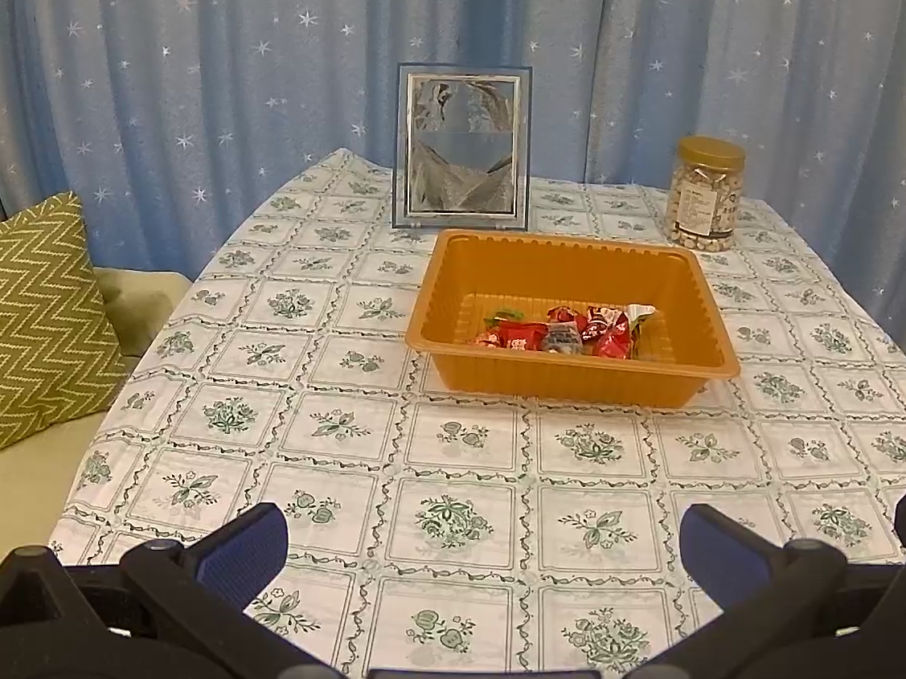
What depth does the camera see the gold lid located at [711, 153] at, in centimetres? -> The depth is 71.7 cm.
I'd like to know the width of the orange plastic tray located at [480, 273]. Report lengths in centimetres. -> 27.6 cm
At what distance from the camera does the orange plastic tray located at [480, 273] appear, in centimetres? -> It's roughly 64.0 cm from the lens.
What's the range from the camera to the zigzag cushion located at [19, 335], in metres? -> It's about 0.810 m away.
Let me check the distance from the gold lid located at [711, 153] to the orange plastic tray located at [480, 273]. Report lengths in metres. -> Roughly 0.361 m.
